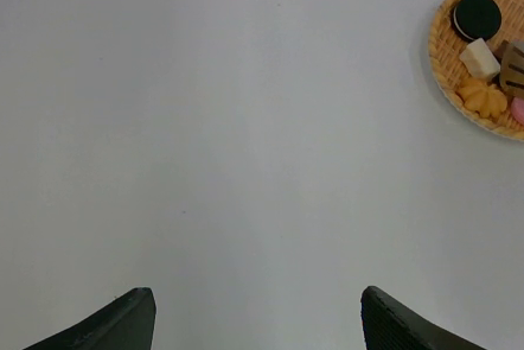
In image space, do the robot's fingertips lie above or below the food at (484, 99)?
Below.
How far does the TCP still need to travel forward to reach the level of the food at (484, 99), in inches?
10.6 in forward.
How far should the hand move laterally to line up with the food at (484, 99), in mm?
197 mm to the right.
